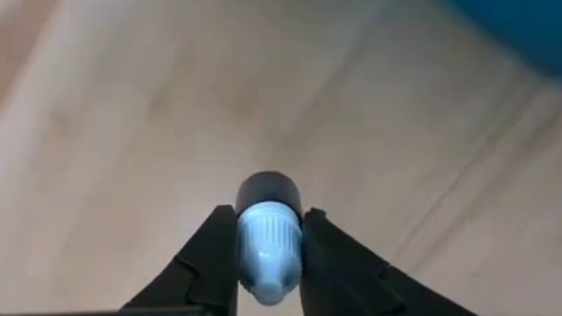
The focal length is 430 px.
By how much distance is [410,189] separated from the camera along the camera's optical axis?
0.150 m

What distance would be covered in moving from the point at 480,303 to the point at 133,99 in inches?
5.64

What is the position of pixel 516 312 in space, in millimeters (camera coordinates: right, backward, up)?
(85, -162, -56)

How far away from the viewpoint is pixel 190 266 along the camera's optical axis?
0.235 ft

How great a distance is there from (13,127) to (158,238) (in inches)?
2.59

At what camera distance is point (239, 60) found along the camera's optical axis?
0.139 meters

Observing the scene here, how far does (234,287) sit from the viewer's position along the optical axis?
0.223 feet

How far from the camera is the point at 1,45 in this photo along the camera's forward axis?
0.137m

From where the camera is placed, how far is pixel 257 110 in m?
0.143

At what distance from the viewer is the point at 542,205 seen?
0.497 ft

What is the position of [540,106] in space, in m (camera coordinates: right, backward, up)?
(0.082, -0.143, 0.016)

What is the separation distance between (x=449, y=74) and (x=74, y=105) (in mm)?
125

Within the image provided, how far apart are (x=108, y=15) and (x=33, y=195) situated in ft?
0.236

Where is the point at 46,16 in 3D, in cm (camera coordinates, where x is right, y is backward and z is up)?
(-7.8, -13.5, 4.7)

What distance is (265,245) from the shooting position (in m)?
0.086

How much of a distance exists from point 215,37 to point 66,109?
5.8cm

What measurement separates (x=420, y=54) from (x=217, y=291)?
0.105 meters

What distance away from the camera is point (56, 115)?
5.64 inches
